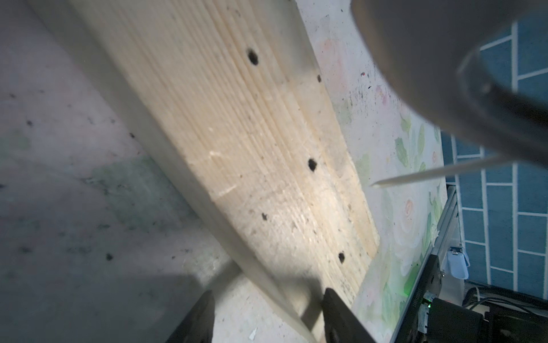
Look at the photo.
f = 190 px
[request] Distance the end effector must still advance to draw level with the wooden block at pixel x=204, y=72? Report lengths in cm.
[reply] It's 1.0 centimeters.
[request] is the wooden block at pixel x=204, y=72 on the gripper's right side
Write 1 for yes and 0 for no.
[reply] 0
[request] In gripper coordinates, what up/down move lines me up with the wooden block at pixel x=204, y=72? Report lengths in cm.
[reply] Shift 9.0 centimeters up.
